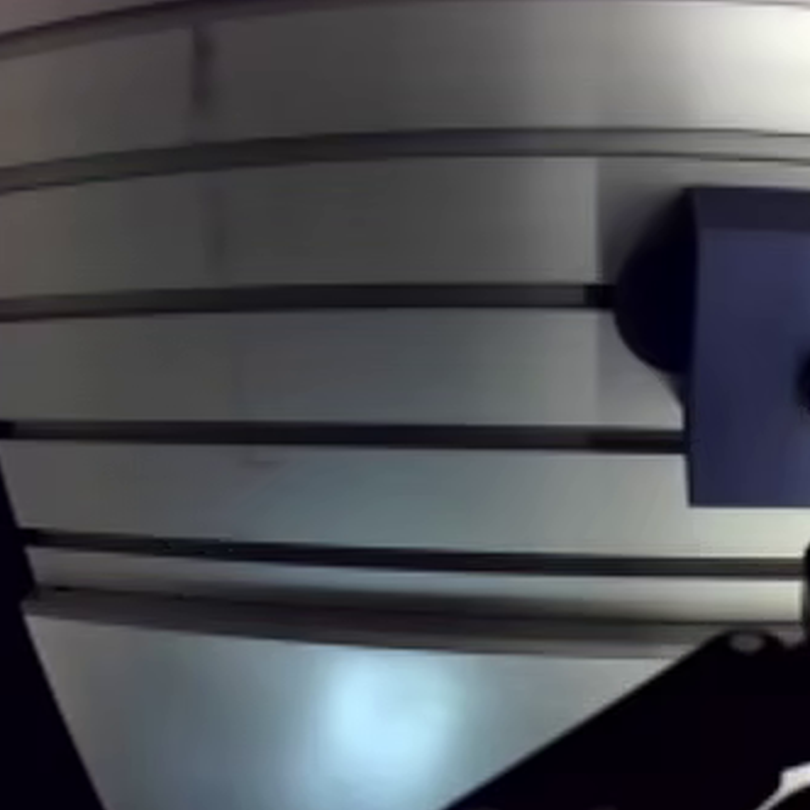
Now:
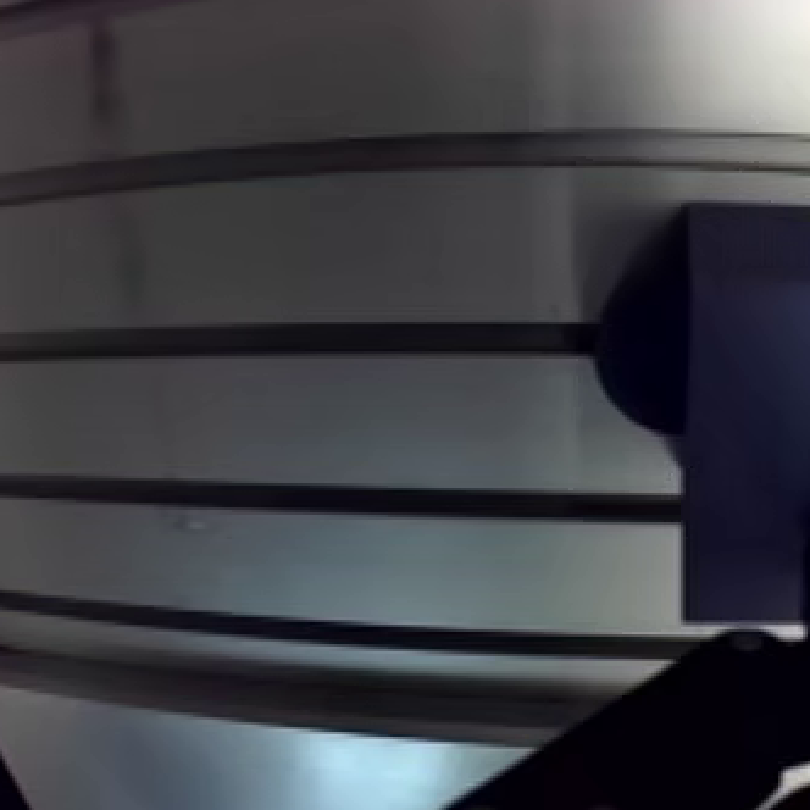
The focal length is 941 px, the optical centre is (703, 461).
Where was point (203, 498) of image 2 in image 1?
[268, 438]
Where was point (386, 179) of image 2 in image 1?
[445, 163]
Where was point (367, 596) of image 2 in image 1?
[410, 522]
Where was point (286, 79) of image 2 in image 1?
[363, 80]
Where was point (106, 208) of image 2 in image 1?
[197, 184]
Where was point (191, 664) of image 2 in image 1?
[244, 593]
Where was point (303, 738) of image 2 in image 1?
[346, 654]
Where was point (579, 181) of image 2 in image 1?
[603, 168]
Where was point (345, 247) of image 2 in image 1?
[408, 219]
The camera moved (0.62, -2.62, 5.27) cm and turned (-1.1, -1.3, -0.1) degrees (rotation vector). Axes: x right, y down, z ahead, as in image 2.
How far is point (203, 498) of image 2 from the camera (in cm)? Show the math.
Match in image 1: (268, 438)
Lens distortion: too large to triangulate
Depth ≈ 26.3 cm
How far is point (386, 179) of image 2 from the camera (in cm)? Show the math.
Match in image 1: (445, 163)
Lens distortion: too large to triangulate
Depth ≈ 21.9 cm
